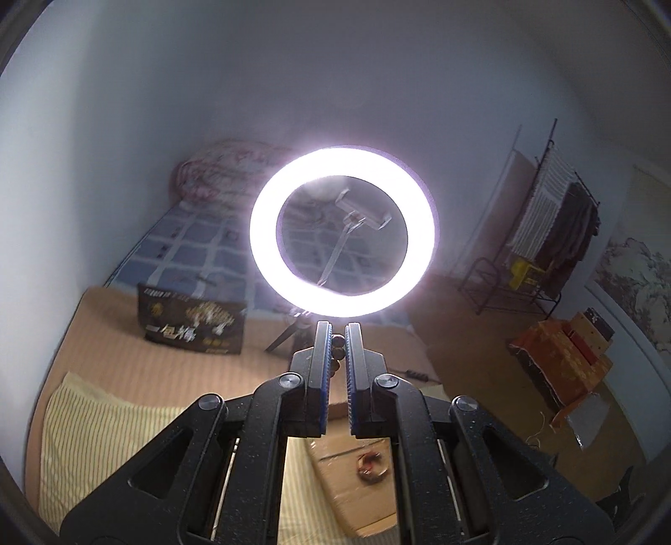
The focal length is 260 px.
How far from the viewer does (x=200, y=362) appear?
46.0 cm

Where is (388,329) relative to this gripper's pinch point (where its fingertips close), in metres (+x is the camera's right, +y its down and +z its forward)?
(0.162, 0.166, 0.640)

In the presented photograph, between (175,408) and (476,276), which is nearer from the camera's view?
(175,408)

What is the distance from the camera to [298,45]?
3.432 feet

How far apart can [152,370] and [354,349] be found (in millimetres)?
504

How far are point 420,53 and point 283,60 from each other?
0.874 metres

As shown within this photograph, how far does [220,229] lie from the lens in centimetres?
96.5

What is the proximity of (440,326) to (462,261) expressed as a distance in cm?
89.8

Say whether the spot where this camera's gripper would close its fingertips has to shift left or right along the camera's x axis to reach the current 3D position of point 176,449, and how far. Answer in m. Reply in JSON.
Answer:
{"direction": "left", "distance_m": 0.042}

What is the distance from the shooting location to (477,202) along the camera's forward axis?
6.003 ft

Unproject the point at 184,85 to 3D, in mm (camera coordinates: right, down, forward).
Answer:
(-565, -668, 665)

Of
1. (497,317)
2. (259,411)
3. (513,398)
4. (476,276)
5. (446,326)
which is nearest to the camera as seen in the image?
(259,411)

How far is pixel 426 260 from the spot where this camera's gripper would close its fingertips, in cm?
25.7

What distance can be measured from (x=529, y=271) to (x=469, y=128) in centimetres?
126.9

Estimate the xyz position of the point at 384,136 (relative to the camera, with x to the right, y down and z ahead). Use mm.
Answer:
(305, -803, 1466)

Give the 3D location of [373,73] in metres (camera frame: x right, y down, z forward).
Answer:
(0.221, -1.149, 1.233)

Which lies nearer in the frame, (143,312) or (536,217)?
(143,312)

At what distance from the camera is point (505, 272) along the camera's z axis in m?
1.799

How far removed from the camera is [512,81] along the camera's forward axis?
1297 mm

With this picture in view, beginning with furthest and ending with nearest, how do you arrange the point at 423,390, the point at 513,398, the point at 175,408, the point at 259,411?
1. the point at 513,398
2. the point at 423,390
3. the point at 175,408
4. the point at 259,411

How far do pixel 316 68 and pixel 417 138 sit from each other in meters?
0.779

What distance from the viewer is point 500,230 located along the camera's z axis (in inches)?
78.76

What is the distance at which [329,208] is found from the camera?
1162mm

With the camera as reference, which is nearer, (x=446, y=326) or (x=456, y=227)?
(x=446, y=326)

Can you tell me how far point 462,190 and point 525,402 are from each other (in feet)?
5.077

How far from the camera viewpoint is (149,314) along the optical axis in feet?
1.339

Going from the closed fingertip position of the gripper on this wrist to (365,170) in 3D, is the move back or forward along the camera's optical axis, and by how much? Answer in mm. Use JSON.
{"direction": "forward", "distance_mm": 165}
